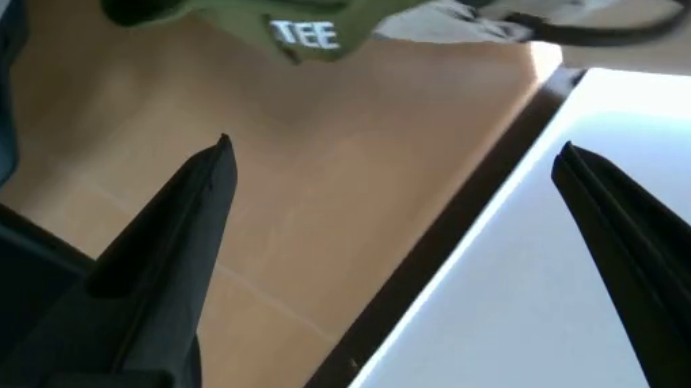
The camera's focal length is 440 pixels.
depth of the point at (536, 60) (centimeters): 95.9
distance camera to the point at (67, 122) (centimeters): 58.7
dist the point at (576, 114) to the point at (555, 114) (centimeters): 4.2
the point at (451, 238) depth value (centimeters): 92.1
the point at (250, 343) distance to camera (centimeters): 84.2
